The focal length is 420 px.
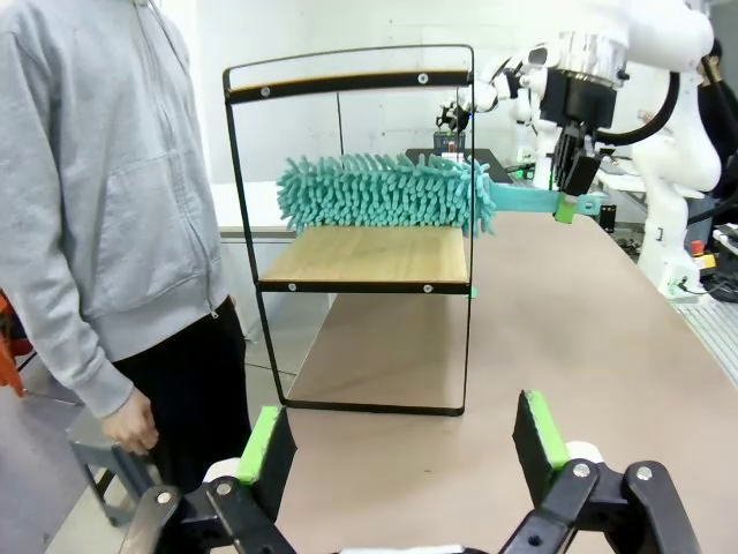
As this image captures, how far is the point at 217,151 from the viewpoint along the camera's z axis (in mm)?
1894

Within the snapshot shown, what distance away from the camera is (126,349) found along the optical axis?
20.91 inches

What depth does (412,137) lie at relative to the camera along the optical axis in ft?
10.770

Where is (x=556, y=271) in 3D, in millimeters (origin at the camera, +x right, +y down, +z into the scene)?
(337, -50, 736)

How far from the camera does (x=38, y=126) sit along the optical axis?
338mm

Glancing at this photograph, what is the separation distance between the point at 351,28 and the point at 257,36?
111.2cm

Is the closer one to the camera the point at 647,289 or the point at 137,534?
the point at 137,534

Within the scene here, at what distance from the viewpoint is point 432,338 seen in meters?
0.569

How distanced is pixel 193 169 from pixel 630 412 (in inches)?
27.41

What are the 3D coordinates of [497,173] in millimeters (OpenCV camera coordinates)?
(592, -613, 1937)

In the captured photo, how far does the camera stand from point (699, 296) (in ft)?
2.734

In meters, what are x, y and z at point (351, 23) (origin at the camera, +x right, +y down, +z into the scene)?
(-0.216, -2.235, 2.890)

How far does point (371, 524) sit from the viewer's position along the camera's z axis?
320 millimetres

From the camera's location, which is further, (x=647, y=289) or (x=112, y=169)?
(x=647, y=289)

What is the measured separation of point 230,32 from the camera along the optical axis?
1804mm

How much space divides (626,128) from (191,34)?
3.310 meters

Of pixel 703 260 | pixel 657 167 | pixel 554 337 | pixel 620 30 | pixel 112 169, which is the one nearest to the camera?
pixel 620 30

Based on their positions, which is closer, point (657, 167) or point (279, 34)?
point (657, 167)

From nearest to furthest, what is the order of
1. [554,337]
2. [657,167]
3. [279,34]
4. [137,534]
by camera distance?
1. [137,534]
2. [554,337]
3. [657,167]
4. [279,34]

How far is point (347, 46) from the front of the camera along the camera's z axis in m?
2.982

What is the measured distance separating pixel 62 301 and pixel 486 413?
0.522m

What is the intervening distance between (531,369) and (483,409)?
98 millimetres

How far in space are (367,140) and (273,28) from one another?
126.9 centimetres
